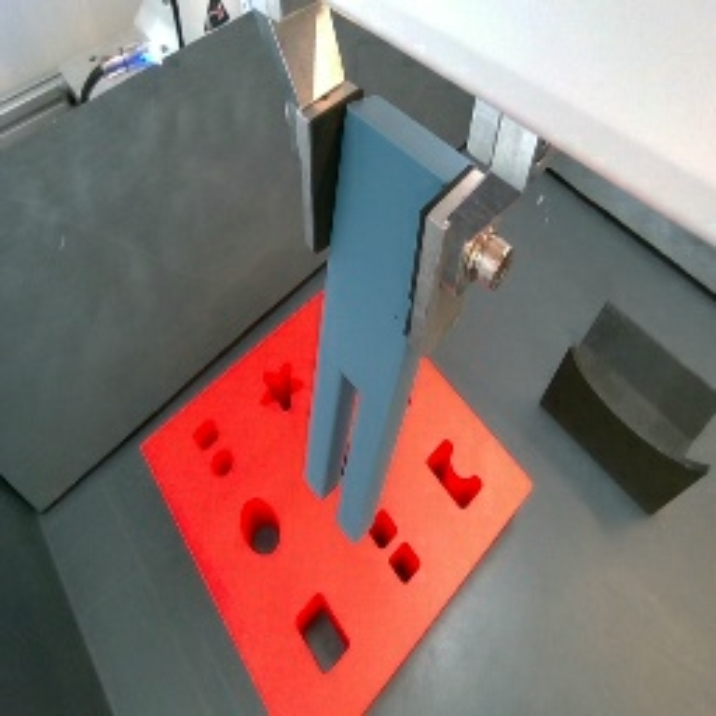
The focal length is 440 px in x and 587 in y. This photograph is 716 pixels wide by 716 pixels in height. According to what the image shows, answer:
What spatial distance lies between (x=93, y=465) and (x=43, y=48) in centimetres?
58.1

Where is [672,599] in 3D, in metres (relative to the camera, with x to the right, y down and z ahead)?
(0.265, 0.147, 0.355)

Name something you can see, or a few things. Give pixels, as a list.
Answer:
- red block [337, 504]

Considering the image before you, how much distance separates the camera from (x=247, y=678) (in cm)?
33.3

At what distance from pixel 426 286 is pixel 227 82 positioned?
39.8cm

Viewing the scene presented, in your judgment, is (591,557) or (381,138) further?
(591,557)

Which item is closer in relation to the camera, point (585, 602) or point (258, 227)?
point (585, 602)

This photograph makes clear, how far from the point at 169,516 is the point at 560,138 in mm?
393

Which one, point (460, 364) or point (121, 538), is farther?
point (460, 364)

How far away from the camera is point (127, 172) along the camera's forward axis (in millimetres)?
396

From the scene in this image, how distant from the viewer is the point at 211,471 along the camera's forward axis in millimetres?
352

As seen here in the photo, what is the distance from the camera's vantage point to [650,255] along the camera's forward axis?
51.6cm

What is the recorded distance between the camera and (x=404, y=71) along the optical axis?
525 millimetres

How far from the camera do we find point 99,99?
0.383 meters

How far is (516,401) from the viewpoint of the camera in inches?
17.15

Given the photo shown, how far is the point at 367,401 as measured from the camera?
171mm

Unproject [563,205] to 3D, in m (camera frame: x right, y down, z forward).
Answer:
(0.272, -0.148, 0.553)
